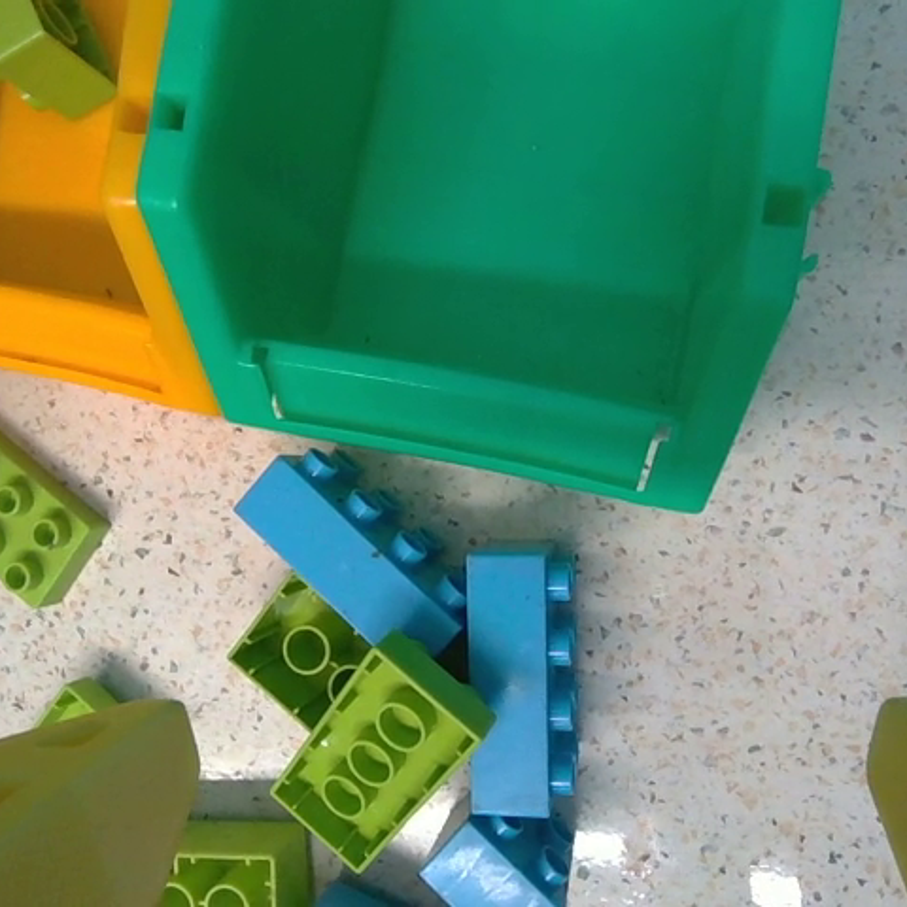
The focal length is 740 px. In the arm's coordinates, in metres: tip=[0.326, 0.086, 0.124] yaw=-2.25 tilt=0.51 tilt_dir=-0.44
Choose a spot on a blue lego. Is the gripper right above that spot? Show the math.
Blue lego: pixel (520, 681)
Spot straight below the gripper: (579, 605)
Error right in the image ≈ -0.013 m
Error up in the image ≈ -0.014 m
Image right, in the arm's axes = (cos(yaw), sin(yaw)) = (cos(-2.25), sin(-2.25)) = (-0.628, -0.778)
Image up, in the arm's axes = (-sin(yaw), cos(yaw)) = (0.778, -0.628)
Move = error right × image right + error up × image up = -0.013 × (-0.628, -0.778) + (-0.014) × (0.778, -0.628) = (-0.003, 0.019) m
Goal = tip + move = (0.326, 0.086) + (-0.003, 0.019) = (0.323, 0.105) m
Length of the move = √((-0.003)² + 0.019²) = 0.019 m
Lined up (within 0.02 m)? 0.019 < 0.02, so yes
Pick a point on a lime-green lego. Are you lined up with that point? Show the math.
Lime-green lego: pixel (382, 745)
Spot straight below the gripper: (579, 605)
Error right in the image ≈ -0.045 m
Error up in the image ≈ -0.029 m
Image right, in the arm's axes = (cos(yaw), sin(yaw)) = (cos(-2.25), sin(-2.25)) = (-0.628, -0.778)
Image up, in the arm's axes = (-sin(yaw), cos(yaw)) = (0.778, -0.628)
Move = error right × image right + error up × image up = -0.045 × (-0.628, -0.778) + (-0.029) × (0.778, -0.628) = (0.006, 0.053) m
Goal = tip + move = (0.326, 0.086) + (0.006, 0.053) = (0.332, 0.139) m
Length of the move = √(0.006² + 0.053²) = 0.053 m
Lined up (within 0.02 m)? 0.053 ≥ 0.02, so no
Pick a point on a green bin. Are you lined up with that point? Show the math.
Green bin: pixel (479, 405)
Spot straight below the gripper: (579, 605)
Error right in the image ≈ -0.020 m
Error up in the image ≈ 0.051 m
Image right, in the arm's axes = (cos(yaw), sin(yaw)) = (cos(-2.25), sin(-2.25)) = (-0.628, -0.778)
Image up, in the arm's axes = (-sin(yaw), cos(yaw)) = (0.778, -0.628)
Move = error right × image right + error up × image up = -0.020 × (-0.628, -0.778) + 0.051 × (0.778, -0.628) = (0.052, -0.016) m
Goal = tip + move = (0.326, 0.086) + (0.052, -0.016) = (0.378, 0.070) m
Length of the move = √(0.052² + (-0.016)²) = 0.054 m
Lined up (within 0.02 m)? 0.054 ≥ 0.02, so no
